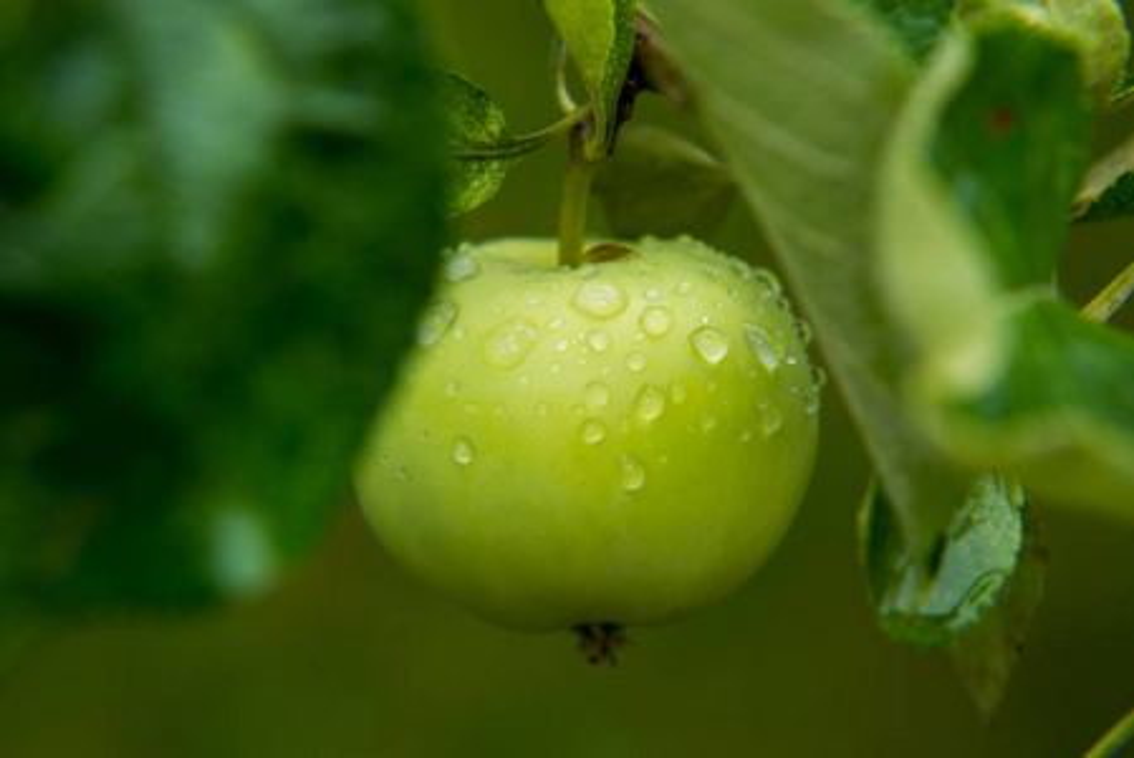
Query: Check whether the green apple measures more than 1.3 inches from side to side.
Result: Yes.
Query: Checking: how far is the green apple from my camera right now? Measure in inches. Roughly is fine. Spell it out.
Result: Ten inches.
